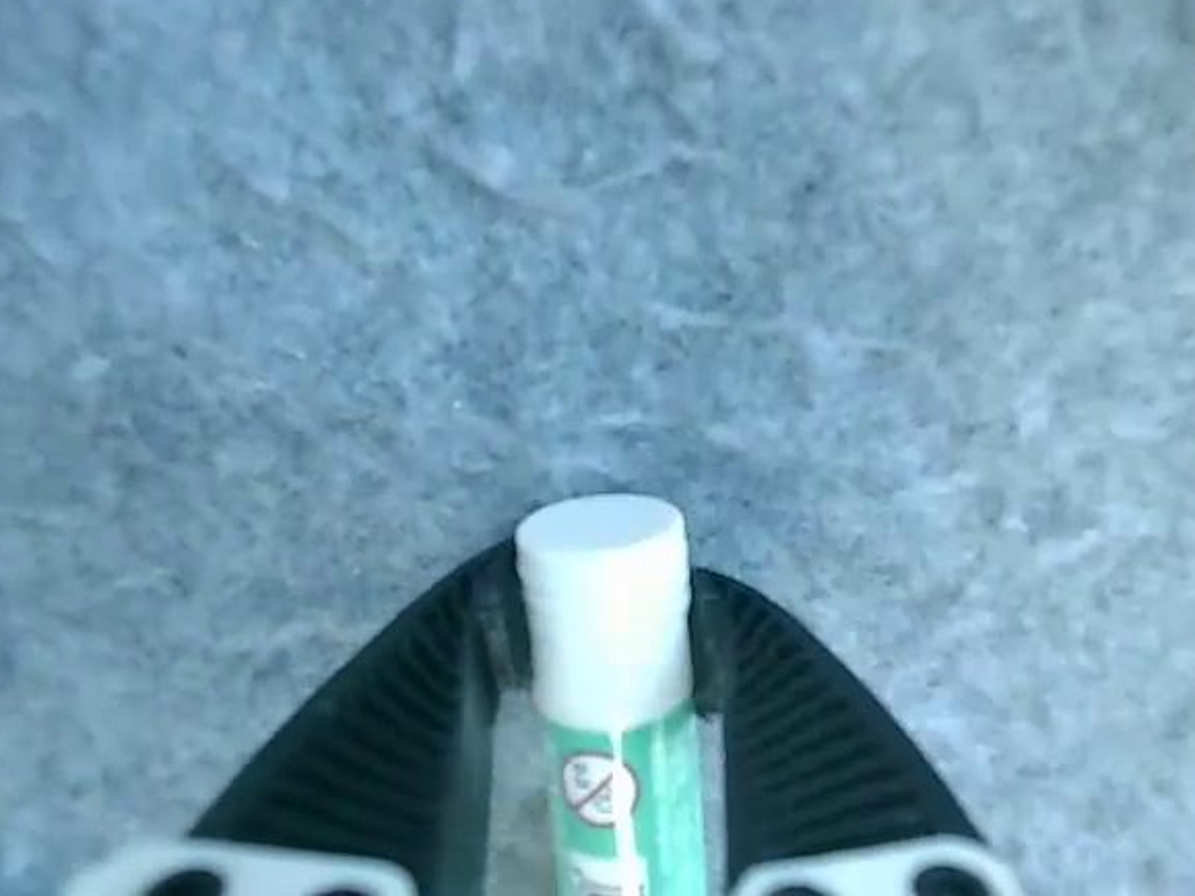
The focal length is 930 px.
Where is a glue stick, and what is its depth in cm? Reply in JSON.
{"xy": [603, 560], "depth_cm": 10.4}
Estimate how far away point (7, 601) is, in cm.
12.2
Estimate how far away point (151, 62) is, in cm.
10.3
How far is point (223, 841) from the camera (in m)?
0.08
